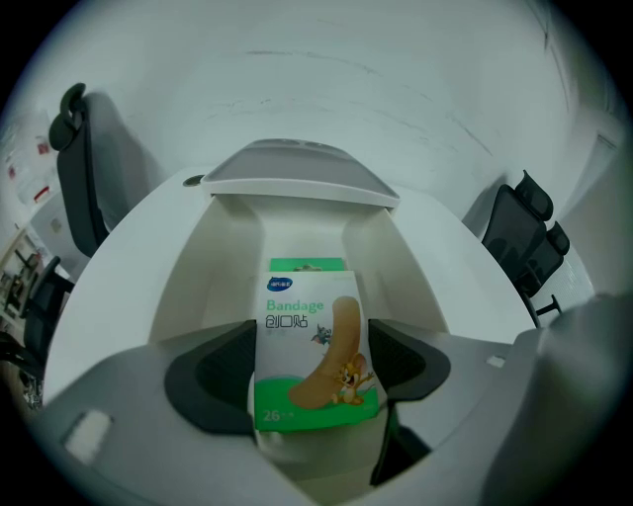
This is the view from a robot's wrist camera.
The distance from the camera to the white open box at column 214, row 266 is 115 millimetres.
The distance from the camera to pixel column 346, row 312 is 92 millimetres.
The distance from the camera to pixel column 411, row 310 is 101 millimetres.
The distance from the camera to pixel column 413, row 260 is 104 millimetres.
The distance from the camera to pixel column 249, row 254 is 153 millimetres.
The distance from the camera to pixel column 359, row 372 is 72 millimetres.
